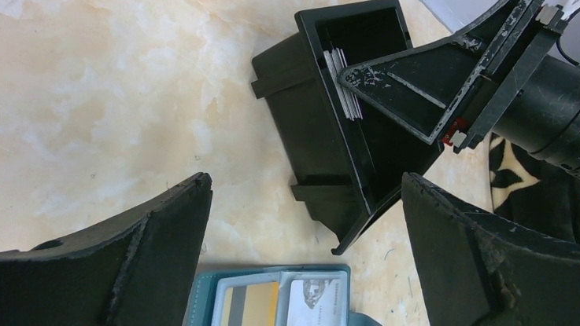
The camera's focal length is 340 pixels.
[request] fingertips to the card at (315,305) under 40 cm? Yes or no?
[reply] Yes
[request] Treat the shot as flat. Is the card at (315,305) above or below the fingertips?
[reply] Below
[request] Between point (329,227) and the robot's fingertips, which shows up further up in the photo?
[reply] The robot's fingertips
